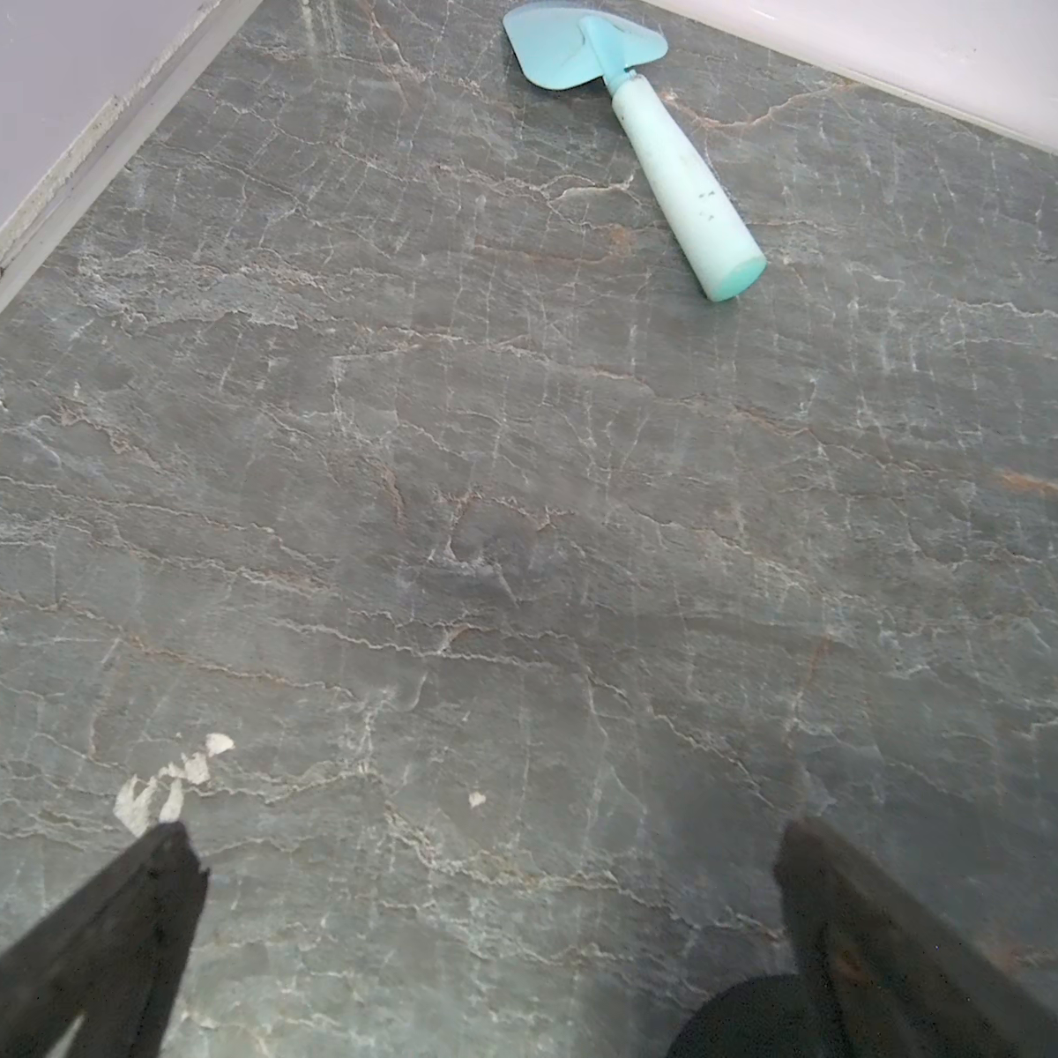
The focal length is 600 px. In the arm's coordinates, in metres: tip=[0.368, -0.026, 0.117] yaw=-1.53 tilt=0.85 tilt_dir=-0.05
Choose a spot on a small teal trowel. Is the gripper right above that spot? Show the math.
Small teal trowel: pixel (570, 41)
Spot straight below the gripper: (446, 816)
Gap right in the picture: about 0.055 m
Gap up in the picture: about 0.313 m
Picture right, in the arm's axes = (cos(yaw), sin(yaw)) = (cos(-1.53), sin(-1.53)) = (0.041, -0.999)
Picture up, in the arm's axes = (-sin(yaw), cos(yaw)) = (0.999, 0.041)
Move = gap right * picture right + gap up * picture up = 0.055 * (0.041, -0.999) + 0.313 * (0.999, 0.041) = (0.315, -0.042) m
Target = tip + move = (0.368, -0.026) + (0.315, -0.042) = (0.683, -0.068) m
Length of the move = sqrt(0.315^2 + (-0.042)^2) = 0.318 m
Lined up (within 0.02 m)? 0.318 >= 0.02, so no
